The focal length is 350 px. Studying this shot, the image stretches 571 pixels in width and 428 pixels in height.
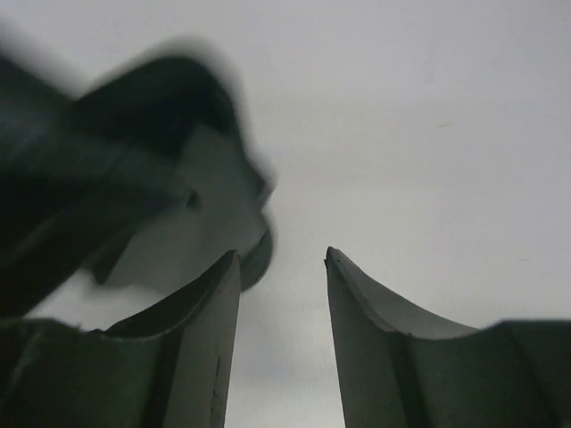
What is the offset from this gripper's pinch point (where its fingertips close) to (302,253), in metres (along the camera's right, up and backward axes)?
(0.017, -0.018, -0.207)

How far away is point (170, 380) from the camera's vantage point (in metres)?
0.064

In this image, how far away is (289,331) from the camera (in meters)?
0.330

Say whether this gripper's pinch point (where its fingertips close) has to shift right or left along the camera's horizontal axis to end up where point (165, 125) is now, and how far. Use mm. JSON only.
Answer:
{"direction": "left", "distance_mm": 37}

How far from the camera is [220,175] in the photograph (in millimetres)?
154

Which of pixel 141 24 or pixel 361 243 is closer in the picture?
pixel 361 243

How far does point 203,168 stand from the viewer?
0.142m

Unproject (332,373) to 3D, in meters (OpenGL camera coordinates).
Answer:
(0.042, -0.143, -0.320)

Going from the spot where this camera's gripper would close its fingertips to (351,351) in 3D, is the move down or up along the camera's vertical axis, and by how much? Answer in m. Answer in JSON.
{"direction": "down", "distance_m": 0.020}

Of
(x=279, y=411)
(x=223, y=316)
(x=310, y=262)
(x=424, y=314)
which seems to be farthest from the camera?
(x=310, y=262)

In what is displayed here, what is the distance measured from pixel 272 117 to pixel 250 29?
5.39 inches

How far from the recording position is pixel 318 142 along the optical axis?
0.400 meters

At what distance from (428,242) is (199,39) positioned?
37.0cm

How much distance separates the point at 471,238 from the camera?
0.373m

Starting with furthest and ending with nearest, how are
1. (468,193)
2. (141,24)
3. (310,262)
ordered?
(141,24) → (468,193) → (310,262)

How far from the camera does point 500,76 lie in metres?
0.450

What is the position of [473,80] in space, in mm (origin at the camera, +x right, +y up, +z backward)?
(241, 178, -444)

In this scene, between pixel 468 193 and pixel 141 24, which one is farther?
pixel 141 24

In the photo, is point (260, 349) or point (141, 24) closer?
point (260, 349)

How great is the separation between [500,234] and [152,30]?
484 mm

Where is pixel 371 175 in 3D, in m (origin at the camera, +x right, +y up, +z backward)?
(0.095, 0.049, -0.391)

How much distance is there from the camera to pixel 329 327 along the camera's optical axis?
334mm

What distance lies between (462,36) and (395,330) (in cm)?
53.0

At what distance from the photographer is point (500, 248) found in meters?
0.371

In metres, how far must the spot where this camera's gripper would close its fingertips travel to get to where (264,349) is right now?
0.204

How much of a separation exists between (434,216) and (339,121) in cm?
15.3

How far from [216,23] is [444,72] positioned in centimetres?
30.3
